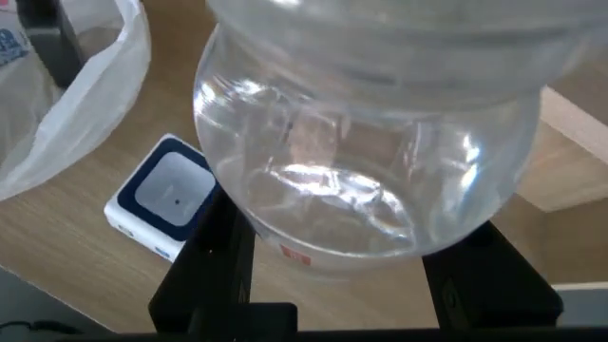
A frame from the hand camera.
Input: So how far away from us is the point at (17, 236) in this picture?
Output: About 32.5 cm.
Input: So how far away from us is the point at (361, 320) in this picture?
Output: About 40.7 cm.
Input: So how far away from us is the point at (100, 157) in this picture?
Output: About 37.7 cm.
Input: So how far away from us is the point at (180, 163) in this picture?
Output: About 39.5 cm.
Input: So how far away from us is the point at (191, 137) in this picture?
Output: About 41.6 cm.
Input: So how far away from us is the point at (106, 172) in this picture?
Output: About 37.4 cm.
